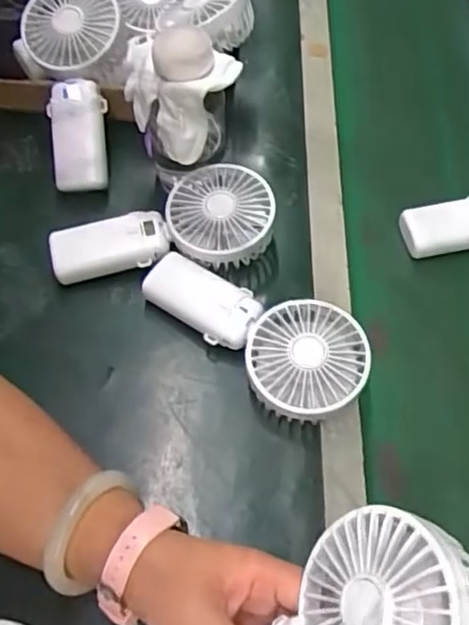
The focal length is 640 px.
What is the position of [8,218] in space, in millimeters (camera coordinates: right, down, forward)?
(-195, -81, 541)

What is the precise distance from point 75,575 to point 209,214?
0.908ft

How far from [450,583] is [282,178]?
1.275 ft

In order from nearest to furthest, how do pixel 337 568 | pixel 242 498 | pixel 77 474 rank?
1. pixel 337 568
2. pixel 77 474
3. pixel 242 498

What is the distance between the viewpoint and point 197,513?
449 mm

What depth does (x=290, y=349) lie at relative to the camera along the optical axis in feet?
1.503

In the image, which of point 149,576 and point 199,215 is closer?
point 149,576

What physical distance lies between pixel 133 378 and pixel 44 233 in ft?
0.490

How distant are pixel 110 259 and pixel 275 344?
15.3 centimetres

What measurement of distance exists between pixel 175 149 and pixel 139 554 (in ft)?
0.951

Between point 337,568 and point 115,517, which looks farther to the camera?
point 115,517

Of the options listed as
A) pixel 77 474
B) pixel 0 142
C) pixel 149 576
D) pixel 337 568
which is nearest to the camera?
pixel 337 568

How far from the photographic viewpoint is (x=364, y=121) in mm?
968

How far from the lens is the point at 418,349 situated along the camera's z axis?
58.5cm

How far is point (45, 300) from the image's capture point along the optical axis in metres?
0.514

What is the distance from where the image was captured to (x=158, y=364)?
49.1 centimetres

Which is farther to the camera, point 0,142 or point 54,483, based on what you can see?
point 0,142

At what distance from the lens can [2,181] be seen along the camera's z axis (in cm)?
55.5

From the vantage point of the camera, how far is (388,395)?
586 mm

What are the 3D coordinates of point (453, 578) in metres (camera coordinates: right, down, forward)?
(0.092, 0.112, 0.275)

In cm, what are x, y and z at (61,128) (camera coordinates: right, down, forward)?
(-15.0, -16.0, 54.0)

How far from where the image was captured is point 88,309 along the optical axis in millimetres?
511

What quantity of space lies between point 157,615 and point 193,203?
0.984 feet
